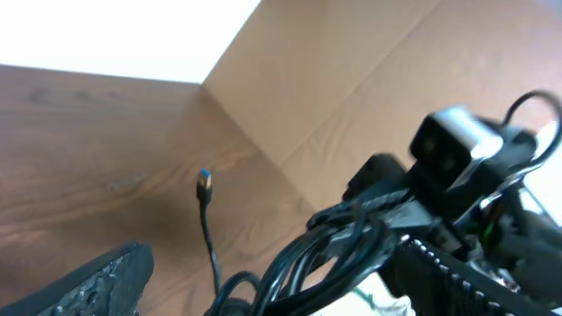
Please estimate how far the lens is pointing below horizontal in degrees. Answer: 23
